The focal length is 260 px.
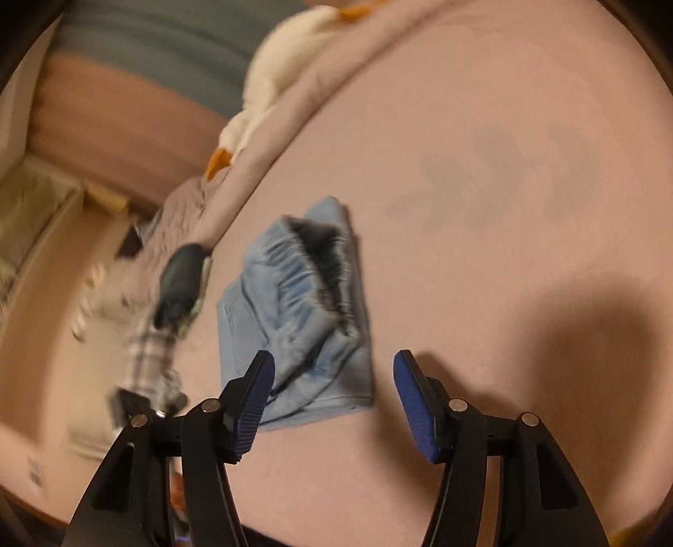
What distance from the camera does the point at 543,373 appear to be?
0.266 feet

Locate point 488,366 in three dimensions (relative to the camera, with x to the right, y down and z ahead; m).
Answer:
(0.070, 0.036, 0.103)

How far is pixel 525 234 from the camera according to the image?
4.15 inches

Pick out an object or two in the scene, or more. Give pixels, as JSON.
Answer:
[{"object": "pants", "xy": [302, 319]}]

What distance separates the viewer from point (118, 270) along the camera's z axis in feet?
3.511

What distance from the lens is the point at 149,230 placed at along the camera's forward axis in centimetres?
119.3

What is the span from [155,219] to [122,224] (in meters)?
0.498

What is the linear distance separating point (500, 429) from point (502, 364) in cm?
4.4

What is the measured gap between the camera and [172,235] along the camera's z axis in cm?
101.7

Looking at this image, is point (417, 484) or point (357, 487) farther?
point (357, 487)

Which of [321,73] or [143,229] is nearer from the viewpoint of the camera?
[321,73]

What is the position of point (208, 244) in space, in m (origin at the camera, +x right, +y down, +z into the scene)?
(-0.371, -0.126, 0.688)

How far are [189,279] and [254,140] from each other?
40.8cm

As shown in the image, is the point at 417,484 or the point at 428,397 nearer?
the point at 428,397

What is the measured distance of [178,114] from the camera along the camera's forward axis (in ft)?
3.239

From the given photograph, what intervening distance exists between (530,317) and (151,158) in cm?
179.3

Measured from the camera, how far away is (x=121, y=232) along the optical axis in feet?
4.391

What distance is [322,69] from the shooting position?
0.366 metres
